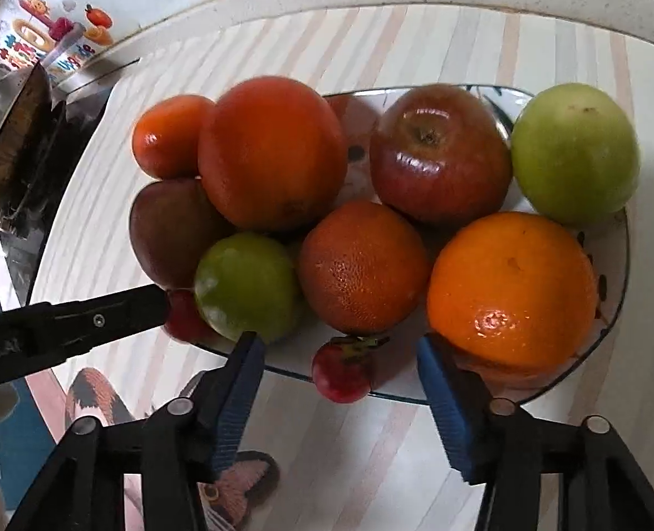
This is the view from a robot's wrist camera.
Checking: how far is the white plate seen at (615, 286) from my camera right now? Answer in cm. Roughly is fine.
10 cm
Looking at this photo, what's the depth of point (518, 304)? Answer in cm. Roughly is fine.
10 cm
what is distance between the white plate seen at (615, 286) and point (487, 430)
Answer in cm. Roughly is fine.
9 cm
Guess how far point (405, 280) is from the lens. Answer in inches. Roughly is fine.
5 in
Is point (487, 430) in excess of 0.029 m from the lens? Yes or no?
Yes
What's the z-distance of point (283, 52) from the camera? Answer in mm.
265 mm
